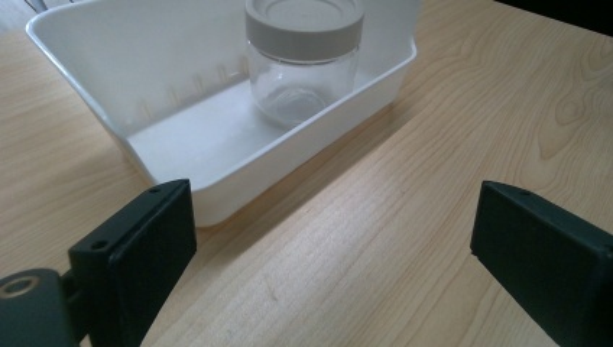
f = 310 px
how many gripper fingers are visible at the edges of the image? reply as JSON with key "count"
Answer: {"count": 2}
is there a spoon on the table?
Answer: No, there's no spoon on the table.
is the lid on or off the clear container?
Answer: lid is on
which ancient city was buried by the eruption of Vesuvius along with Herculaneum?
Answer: Pompeii was buried by the eruption in 79 AD.
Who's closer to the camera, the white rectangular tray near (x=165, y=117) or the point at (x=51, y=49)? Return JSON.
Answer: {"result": "point at (x=51, y=49)"}
